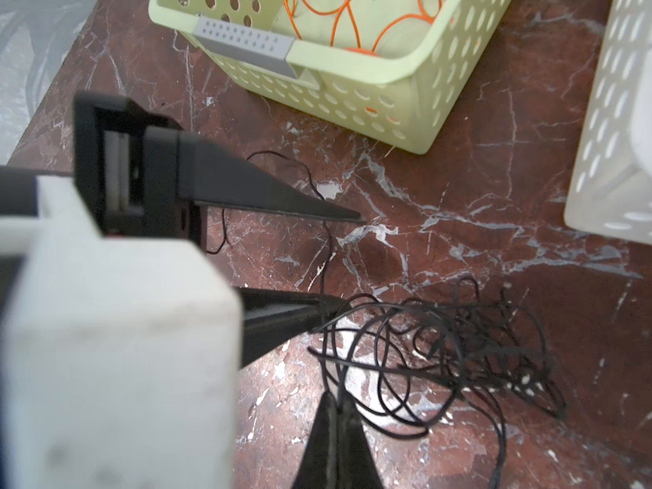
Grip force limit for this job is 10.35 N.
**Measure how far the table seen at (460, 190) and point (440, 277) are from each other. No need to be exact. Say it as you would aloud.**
five centimetres

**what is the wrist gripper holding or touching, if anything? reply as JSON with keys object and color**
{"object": "cable", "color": "black"}

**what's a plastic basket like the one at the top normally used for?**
storing and organising small items

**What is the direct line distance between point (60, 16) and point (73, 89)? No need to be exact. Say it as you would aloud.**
seventeen centimetres

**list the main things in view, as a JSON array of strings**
["light green basket", "white basket", "black cable", "orange cable", "black gripper fingers", "reddish-brown marbled surface", "clear plastic sheet"]

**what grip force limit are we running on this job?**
The grip force limit is 10.35 N.

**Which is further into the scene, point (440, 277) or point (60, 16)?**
point (60, 16)

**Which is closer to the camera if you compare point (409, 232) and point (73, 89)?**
point (409, 232)

